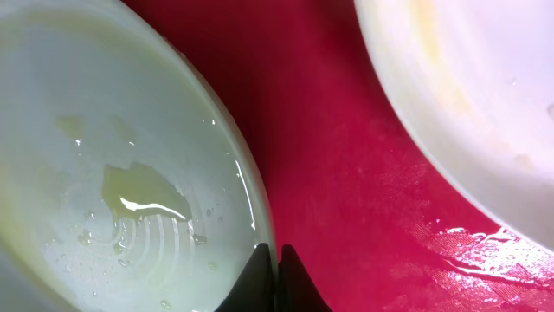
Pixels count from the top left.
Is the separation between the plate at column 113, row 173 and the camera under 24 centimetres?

Yes

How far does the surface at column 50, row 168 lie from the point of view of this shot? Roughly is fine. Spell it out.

Twelve centimetres

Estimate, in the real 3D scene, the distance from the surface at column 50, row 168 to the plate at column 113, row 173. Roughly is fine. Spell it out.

Three centimetres

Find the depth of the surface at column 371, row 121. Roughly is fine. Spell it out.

Nine centimetres

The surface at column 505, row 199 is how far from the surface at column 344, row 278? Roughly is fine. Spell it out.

Six centimetres

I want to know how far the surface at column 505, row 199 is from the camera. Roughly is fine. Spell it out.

Eight centimetres

